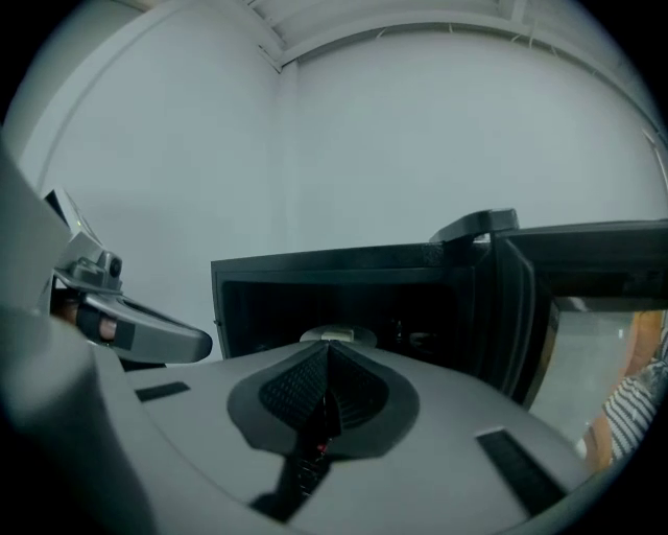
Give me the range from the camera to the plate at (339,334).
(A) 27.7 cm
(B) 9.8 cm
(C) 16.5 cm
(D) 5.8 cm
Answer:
(A)
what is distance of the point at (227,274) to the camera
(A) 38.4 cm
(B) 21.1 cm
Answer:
(B)
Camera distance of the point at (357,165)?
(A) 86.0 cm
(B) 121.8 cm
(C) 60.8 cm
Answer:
(C)
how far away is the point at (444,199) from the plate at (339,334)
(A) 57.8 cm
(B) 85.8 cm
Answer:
(A)
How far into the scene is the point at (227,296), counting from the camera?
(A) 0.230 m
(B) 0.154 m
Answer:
(A)
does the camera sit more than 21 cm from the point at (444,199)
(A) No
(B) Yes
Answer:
(B)
